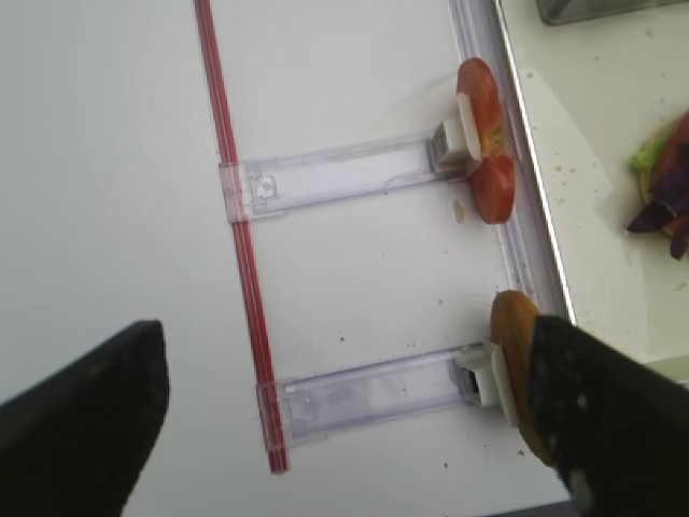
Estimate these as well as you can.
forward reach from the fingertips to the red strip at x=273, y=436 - 15.2 cm.
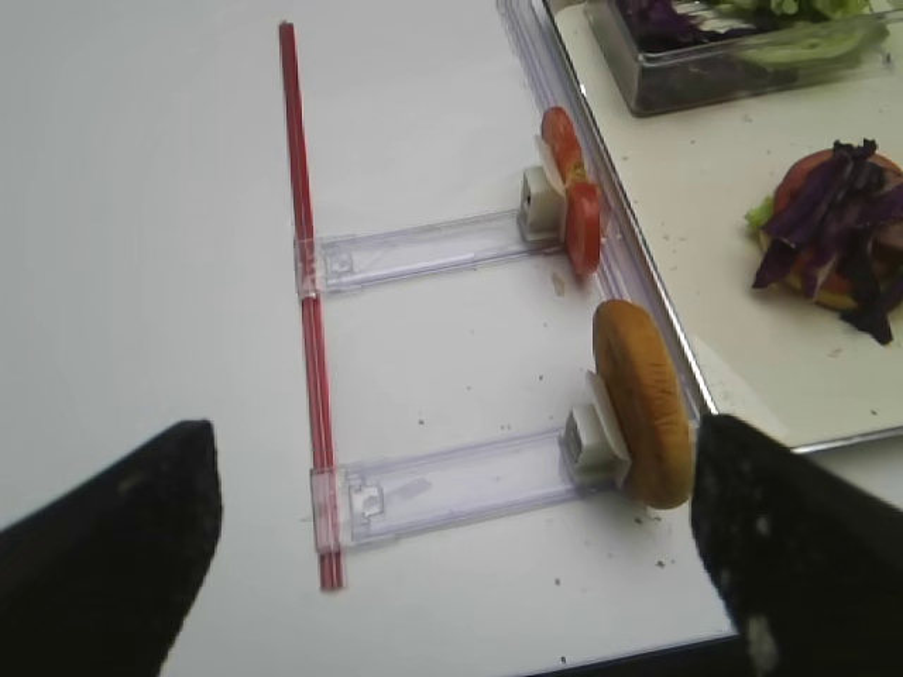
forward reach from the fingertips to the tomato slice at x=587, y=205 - 23.1 cm.
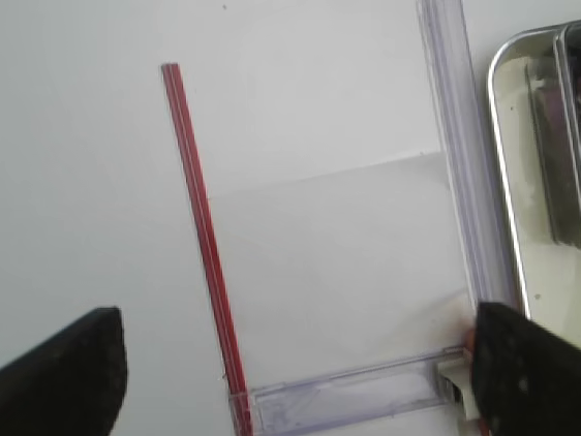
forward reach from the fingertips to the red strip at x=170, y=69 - 22.4 cm.
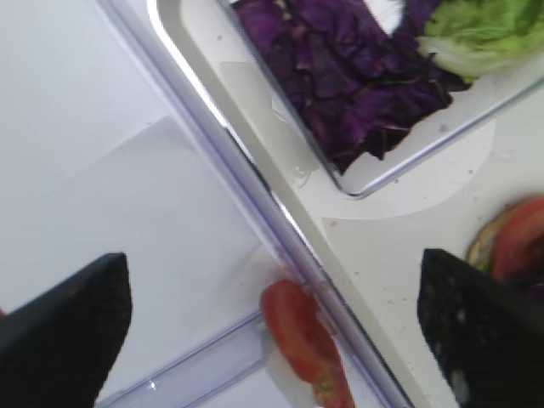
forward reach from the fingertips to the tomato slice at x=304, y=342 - 5.9 cm.
